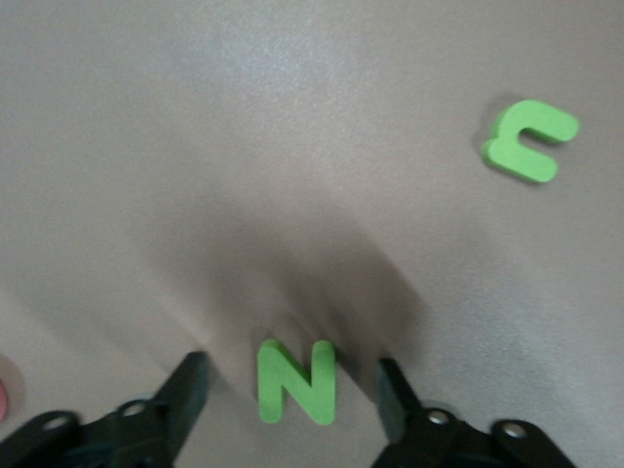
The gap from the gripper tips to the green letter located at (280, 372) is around 0.023 metres.
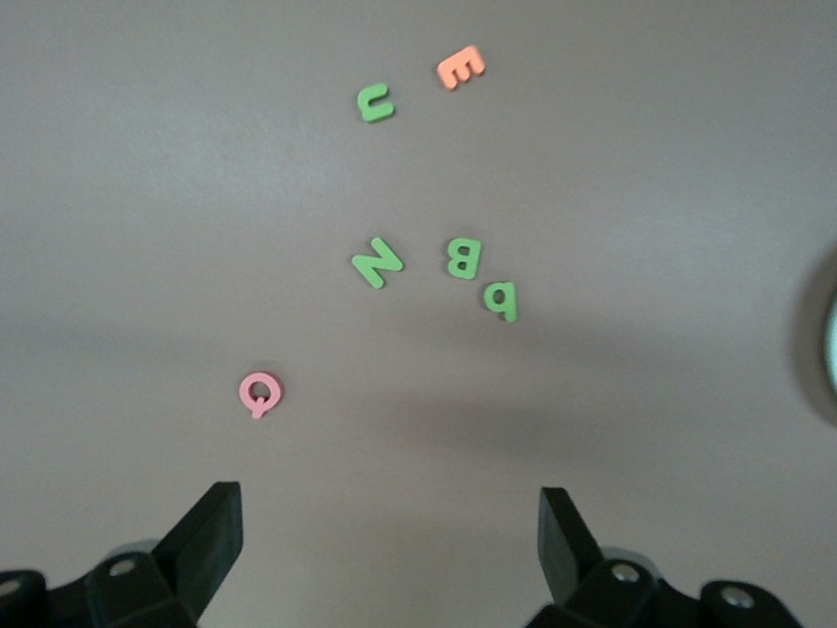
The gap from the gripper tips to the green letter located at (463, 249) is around 0.275 metres.
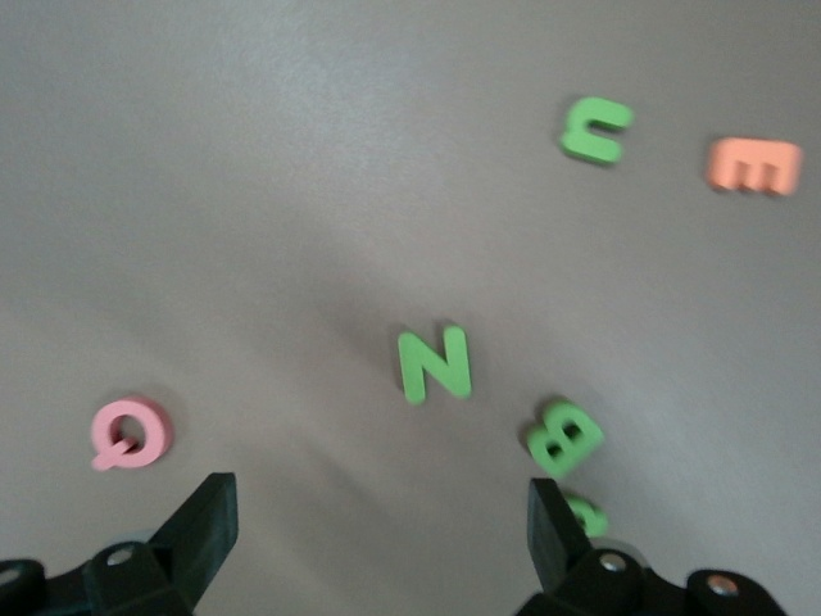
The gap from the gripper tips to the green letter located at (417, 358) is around 0.071 metres.
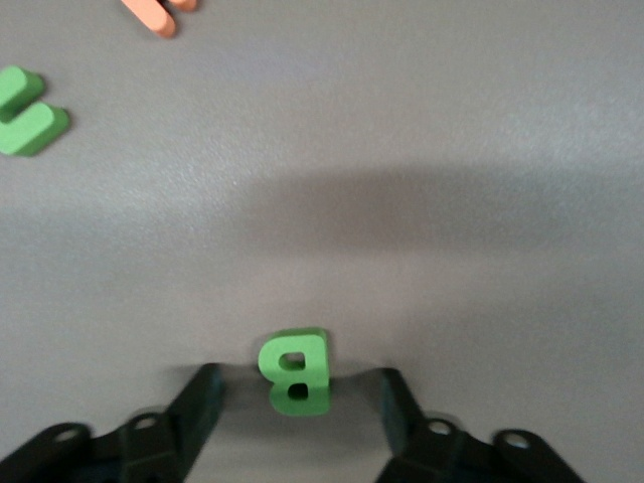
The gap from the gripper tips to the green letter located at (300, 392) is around 0.019 metres.
